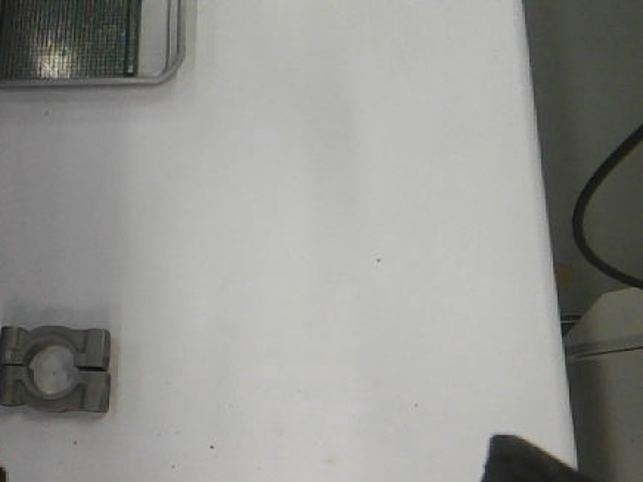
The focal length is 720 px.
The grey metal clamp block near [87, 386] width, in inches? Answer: Approximately 2.0 inches.
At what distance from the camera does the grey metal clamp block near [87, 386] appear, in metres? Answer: About 0.335 metres.
